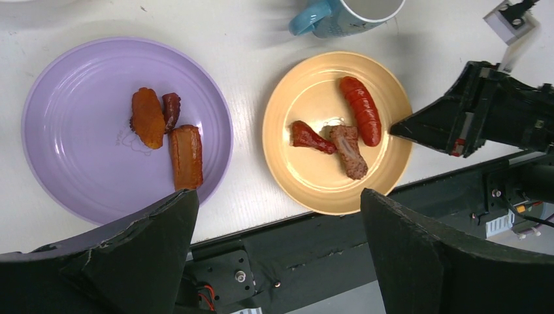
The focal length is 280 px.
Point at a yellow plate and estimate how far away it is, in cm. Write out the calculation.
Pixel: (313, 91)
Opposite edges: (337, 51), (337, 214)
Size in the image = 214 - 51 = 163 px
Physical size ≈ 20.3 cm
Distance = focal length · physical size / size in the image = 280 · 20.3 / 163 = 34.9 cm
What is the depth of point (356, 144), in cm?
36.2
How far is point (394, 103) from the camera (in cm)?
36.7
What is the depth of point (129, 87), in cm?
29.9
